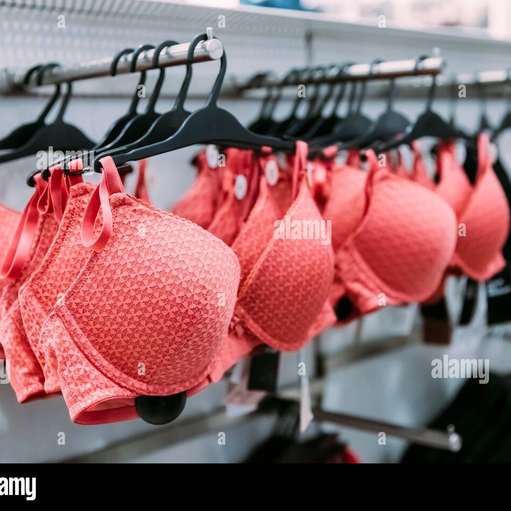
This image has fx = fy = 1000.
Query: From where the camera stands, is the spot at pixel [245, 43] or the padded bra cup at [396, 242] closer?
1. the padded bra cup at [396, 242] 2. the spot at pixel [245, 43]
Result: 1. the padded bra cup at [396, 242]
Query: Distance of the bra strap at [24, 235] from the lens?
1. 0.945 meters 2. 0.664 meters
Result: 1. 0.945 meters
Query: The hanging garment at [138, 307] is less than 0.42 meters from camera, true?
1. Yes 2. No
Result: 2. No
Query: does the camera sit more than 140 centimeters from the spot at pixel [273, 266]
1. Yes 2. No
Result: 2. No
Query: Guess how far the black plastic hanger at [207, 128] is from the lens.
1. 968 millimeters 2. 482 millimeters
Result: 1. 968 millimeters
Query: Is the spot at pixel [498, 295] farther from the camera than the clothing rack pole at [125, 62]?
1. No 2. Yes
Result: 2. Yes
